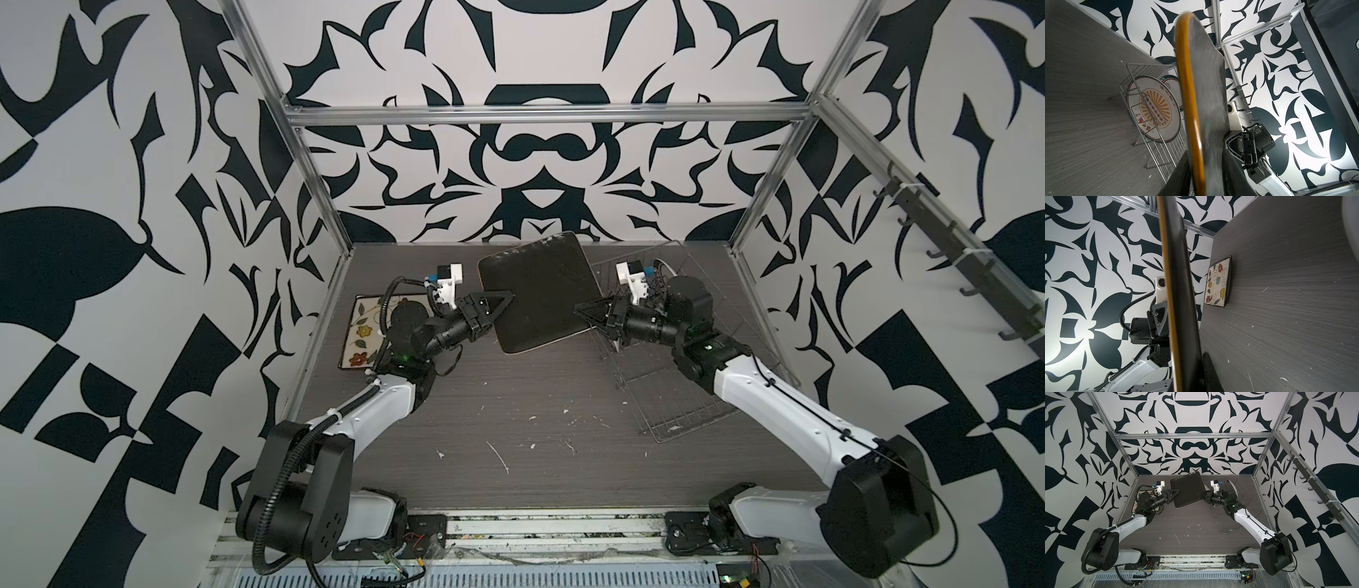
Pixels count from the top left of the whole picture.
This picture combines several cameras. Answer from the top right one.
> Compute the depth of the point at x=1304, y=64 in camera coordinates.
Approx. 72.8 cm
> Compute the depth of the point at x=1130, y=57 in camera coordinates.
Approx. 45.2 cm
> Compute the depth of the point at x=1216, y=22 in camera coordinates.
Approx. 56.5 cm
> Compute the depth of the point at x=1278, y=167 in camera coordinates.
Approx. 69.5 cm
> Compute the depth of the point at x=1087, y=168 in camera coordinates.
Approx. 22.2 cm
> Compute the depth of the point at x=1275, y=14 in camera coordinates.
Approx. 71.0 cm
